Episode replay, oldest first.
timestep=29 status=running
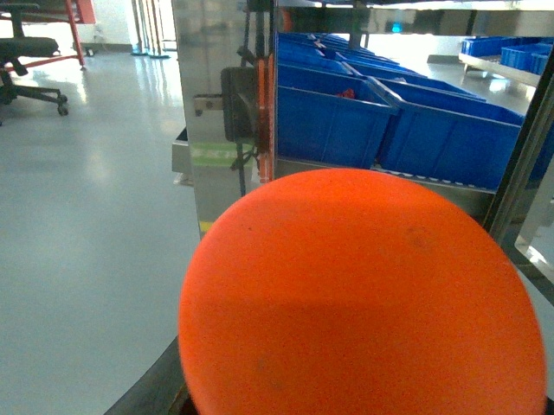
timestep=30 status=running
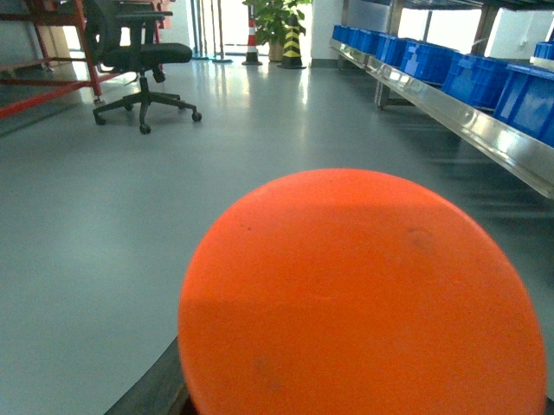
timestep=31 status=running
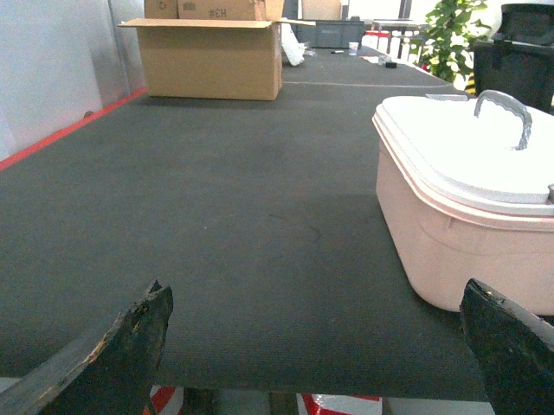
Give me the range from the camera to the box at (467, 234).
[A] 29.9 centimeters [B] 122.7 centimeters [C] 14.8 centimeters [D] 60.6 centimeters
A
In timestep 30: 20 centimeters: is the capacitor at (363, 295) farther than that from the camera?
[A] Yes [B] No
B
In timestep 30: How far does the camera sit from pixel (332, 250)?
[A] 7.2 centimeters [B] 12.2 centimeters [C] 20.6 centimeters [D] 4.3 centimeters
A
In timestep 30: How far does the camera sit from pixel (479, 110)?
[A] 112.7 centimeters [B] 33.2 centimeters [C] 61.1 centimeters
A
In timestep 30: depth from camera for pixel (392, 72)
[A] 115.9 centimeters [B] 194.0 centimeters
B
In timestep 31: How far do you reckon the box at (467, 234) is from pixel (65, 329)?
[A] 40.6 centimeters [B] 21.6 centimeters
A
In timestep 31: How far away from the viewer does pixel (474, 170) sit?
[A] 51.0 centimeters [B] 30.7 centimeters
B
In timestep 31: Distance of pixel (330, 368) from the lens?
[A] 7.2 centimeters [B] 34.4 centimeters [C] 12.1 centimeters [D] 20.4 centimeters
B
